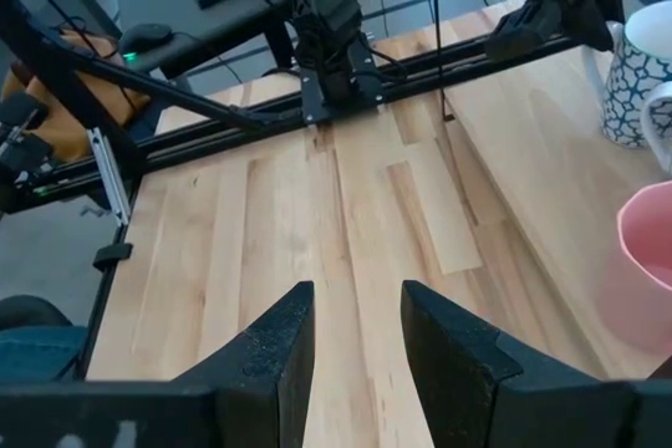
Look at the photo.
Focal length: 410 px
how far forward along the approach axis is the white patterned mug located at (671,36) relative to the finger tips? 10.6 inches
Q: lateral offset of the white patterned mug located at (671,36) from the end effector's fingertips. Right by 10.8 inches
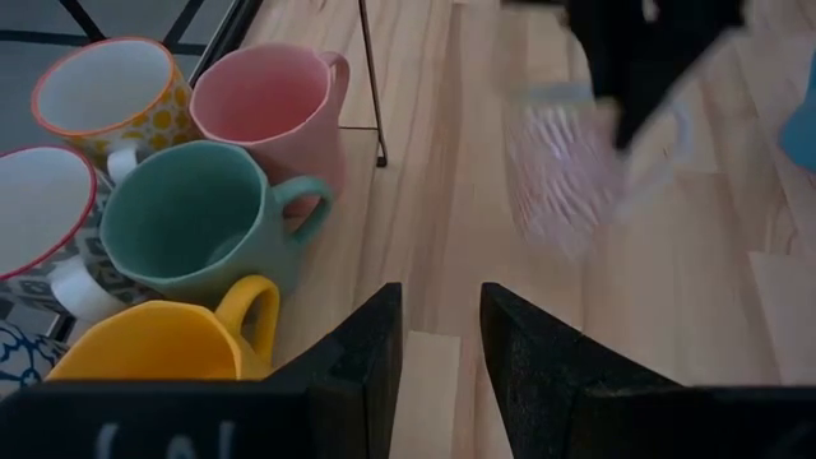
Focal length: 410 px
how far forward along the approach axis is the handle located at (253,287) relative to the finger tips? 3.7 inches
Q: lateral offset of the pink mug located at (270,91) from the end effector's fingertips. Left by 4.3 inches
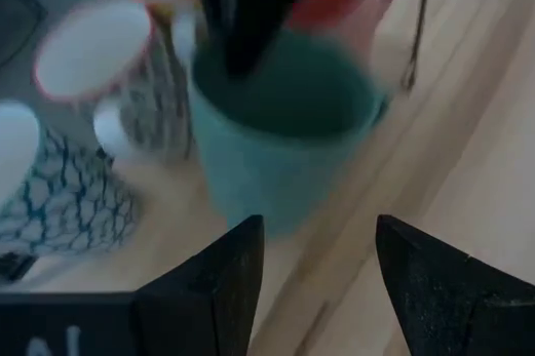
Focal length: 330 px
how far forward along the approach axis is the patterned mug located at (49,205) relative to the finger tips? 2.9 inches
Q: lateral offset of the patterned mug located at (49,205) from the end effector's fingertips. Left by 5.9 inches
